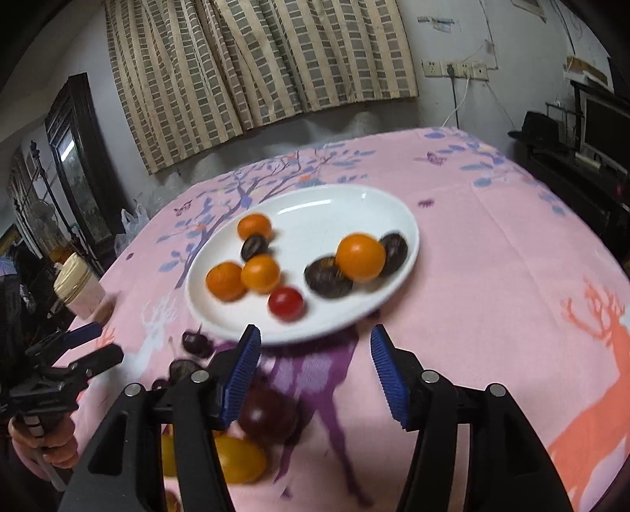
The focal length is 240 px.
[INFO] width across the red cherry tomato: 30 mm
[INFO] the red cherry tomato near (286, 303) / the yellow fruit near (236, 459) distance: 123 mm
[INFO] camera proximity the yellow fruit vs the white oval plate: the yellow fruit
